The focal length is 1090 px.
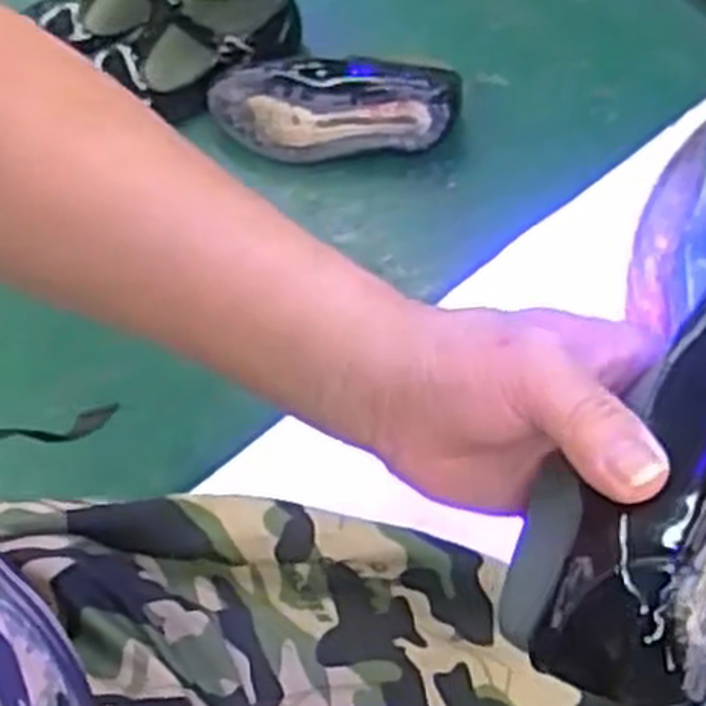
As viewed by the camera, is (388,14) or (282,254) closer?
(282,254)

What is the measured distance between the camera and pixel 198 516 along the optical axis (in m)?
0.526

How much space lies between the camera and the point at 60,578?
477 millimetres

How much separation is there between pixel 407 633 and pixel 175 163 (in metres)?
0.250

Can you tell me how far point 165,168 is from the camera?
0.403 metres

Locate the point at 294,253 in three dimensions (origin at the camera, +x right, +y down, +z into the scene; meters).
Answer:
(-0.020, -0.035, 0.398)

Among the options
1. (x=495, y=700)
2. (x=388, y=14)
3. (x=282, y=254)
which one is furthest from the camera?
(x=388, y=14)

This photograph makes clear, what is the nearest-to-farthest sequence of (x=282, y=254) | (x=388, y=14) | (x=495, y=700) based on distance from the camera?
(x=282, y=254) < (x=495, y=700) < (x=388, y=14)

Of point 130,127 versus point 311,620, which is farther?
point 311,620

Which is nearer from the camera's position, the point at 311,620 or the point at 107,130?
the point at 107,130

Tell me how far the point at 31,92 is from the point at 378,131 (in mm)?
462

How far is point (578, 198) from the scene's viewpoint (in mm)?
773

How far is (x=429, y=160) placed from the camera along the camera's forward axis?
33.35 inches

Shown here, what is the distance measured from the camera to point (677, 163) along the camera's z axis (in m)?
0.756

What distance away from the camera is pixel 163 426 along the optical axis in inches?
31.34

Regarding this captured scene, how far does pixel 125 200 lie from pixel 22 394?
434 millimetres

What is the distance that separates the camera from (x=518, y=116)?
85.9cm

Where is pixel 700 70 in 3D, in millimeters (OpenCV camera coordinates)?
(262, -211, 833)

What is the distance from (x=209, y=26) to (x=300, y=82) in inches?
3.38

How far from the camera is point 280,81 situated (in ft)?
2.699

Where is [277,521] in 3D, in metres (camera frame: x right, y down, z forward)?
(-0.037, 0.083, 0.533)

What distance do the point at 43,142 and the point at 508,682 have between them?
0.313 metres

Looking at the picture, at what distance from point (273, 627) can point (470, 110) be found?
492mm
